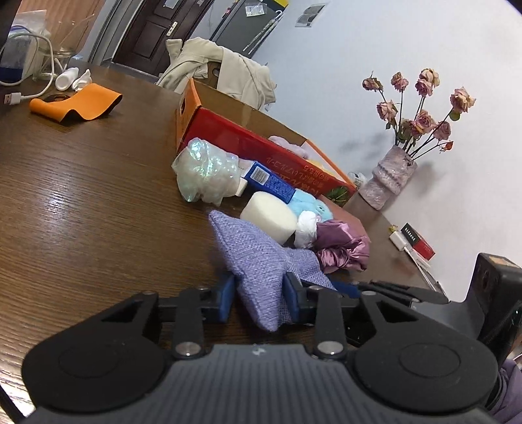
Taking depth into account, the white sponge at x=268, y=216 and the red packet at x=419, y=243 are 0.606 meters apart.
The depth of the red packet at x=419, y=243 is 0.618 meters.
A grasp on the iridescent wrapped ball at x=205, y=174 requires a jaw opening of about 0.070 meters.
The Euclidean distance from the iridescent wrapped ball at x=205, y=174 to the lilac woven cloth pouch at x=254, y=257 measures 0.098 meters.
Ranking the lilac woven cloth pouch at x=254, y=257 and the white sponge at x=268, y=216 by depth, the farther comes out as the white sponge.
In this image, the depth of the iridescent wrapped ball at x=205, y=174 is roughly 0.212 meters.
